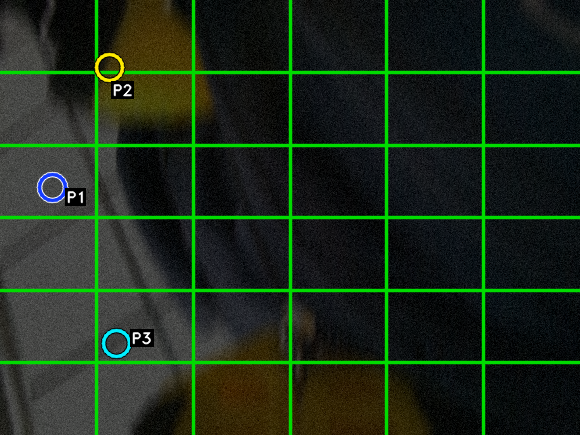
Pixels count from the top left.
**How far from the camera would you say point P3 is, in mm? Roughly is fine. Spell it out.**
Two hundred twenty-nine millimetres

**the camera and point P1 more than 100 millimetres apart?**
Yep

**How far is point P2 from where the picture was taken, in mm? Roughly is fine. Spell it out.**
One hundred forty millimetres

